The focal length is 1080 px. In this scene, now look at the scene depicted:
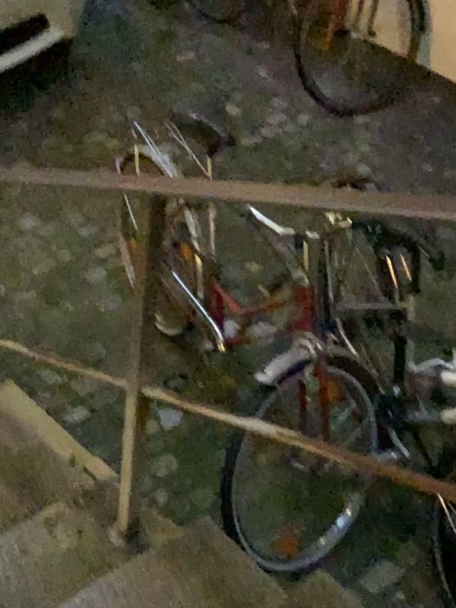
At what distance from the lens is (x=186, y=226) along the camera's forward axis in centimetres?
376

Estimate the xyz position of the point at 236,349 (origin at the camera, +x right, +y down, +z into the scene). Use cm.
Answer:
(3, 16, 372)

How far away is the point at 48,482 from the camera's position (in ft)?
8.53

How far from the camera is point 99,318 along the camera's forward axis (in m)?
3.98

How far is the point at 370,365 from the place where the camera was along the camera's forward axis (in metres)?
3.35

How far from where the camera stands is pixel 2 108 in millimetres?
4849

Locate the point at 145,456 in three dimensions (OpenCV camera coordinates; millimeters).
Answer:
(-246, 452, 3180)

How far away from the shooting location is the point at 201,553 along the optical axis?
2.13m

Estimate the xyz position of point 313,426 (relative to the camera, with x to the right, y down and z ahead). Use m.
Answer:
(0.25, 0.35, 3.11)

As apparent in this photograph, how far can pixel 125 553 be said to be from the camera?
7.25 ft

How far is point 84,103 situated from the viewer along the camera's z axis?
490 centimetres

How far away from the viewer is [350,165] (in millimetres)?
4839
